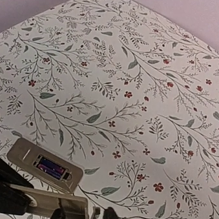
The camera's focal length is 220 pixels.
Seen from the wrist camera, the remote control at (28,154) is offset from the fingertips by 9 cm left.
The lateral correction needed for the dark batteries at (52,167) is to the left.
Projected onto the approach axis, the distance from the fingertips to the remote control at (28,154) comes to 22 cm.
Moving straight along its axis, the tool tip reaches the level of the dark batteries at (52,167) after 21 cm.
